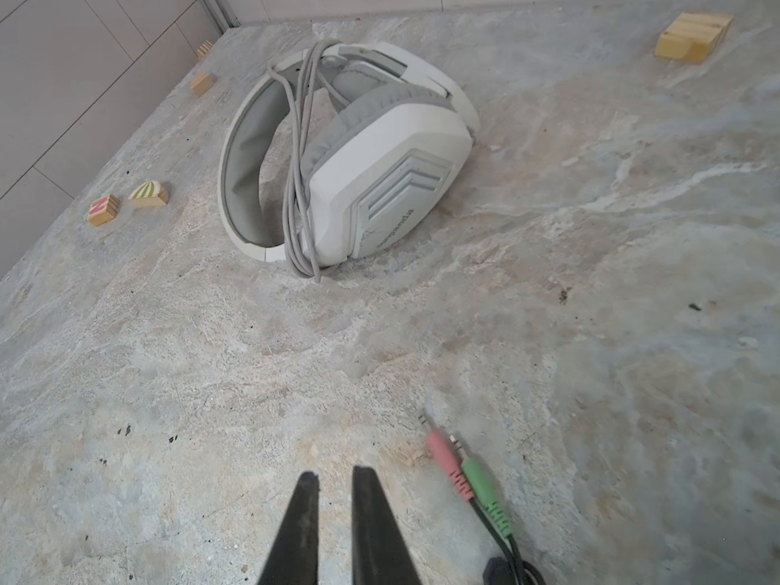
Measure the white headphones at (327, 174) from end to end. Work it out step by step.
Actual size ~ 15.9 cm
Endpoints: (276, 261), (402, 50)
Apparent size = sqrt((402 - 276)**2 + (261 - 50)**2) = 246 px
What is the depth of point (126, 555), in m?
0.244
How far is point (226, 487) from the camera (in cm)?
24.0
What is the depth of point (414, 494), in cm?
20.0
